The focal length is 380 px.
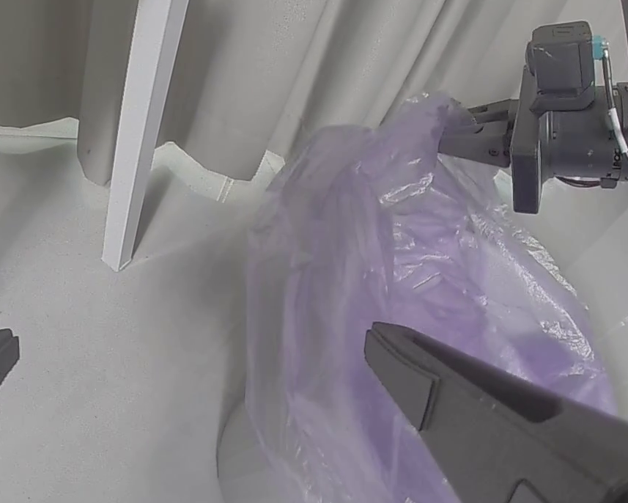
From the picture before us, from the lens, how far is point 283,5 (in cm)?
37.1

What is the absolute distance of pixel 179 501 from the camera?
1.008 feet

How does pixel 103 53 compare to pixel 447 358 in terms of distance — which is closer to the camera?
pixel 447 358

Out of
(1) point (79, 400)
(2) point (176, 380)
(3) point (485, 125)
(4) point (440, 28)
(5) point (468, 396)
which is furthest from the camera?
(4) point (440, 28)

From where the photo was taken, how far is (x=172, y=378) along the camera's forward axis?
1.209 feet

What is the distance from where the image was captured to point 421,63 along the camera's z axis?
501 mm

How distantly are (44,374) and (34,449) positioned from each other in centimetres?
7.2

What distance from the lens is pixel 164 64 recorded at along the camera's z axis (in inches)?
9.25

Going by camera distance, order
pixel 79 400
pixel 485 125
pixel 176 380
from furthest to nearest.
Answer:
pixel 176 380 > pixel 79 400 > pixel 485 125

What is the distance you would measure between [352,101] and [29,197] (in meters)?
0.451

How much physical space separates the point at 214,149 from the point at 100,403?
352 millimetres

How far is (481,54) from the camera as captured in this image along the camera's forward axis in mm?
631

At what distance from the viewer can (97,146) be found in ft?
1.267

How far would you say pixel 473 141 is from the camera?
0.845 ft

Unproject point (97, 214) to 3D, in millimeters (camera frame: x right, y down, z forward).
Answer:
(-269, -37, 432)

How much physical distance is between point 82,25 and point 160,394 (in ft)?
1.453

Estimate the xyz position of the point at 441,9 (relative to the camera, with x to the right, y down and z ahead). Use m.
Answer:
(0.182, -0.289, 0.434)

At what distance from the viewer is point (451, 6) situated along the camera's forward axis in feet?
1.460

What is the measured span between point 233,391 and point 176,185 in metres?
0.300

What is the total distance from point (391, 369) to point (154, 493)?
310 mm

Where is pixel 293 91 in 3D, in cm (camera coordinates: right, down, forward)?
(-1.8, -19.1, 44.2)

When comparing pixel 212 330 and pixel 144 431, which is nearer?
pixel 144 431

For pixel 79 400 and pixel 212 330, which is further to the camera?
pixel 212 330
